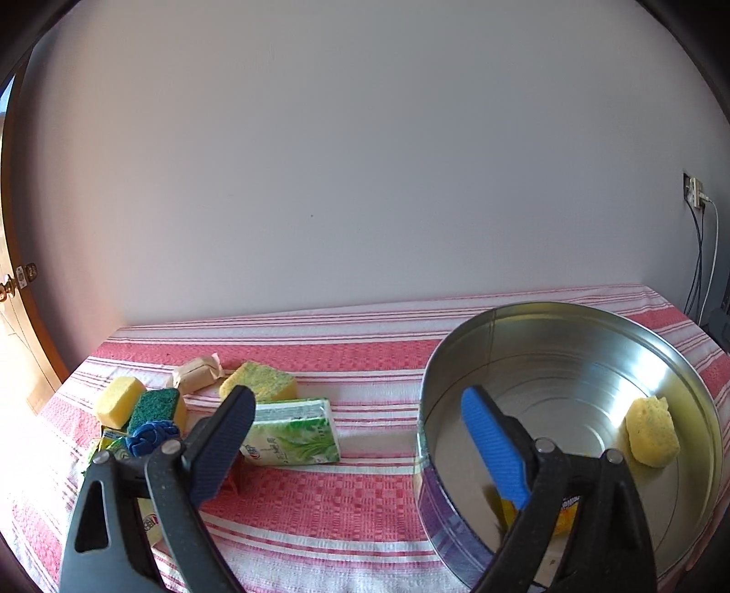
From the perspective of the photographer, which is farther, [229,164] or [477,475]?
[229,164]

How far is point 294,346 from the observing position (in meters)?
0.322

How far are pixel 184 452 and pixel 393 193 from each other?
344 millimetres

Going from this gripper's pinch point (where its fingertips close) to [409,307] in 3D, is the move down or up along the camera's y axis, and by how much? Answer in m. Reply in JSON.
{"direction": "up", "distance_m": 0.041}

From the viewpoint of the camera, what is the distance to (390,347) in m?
0.303

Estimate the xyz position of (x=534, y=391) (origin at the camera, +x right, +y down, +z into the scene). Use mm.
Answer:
(155, 69, 202)

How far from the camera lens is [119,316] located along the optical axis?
19.05 inches

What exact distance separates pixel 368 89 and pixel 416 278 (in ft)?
0.873

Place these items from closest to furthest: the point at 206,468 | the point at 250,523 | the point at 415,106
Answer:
1. the point at 206,468
2. the point at 250,523
3. the point at 415,106

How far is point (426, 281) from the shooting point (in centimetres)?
38.5

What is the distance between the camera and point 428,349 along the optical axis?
29.0 centimetres

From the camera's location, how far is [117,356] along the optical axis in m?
0.333

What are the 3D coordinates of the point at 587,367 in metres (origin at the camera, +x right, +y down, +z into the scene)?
(0.220, 0.053, 0.196)

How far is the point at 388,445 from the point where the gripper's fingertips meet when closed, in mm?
91

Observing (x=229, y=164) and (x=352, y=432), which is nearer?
(x=352, y=432)

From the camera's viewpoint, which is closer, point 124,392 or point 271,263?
point 124,392

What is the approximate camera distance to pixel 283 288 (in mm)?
412

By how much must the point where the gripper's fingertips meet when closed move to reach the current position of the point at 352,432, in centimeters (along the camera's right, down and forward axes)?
(-0.3, 5.9, 7.5)

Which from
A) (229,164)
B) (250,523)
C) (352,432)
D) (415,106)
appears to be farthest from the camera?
(229,164)

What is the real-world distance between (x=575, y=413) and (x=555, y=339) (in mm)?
73

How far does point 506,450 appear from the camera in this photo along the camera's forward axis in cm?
6.8

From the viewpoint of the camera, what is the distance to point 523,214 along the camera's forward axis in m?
0.320

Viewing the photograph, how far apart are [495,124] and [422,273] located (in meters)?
0.234

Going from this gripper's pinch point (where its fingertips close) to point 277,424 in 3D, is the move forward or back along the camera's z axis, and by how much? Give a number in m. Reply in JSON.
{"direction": "forward", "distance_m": 0.022}

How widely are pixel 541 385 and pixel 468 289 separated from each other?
0.204m

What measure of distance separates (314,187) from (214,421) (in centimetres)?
32.5

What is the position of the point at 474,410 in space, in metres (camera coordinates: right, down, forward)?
(0.044, 0.037, 0.094)
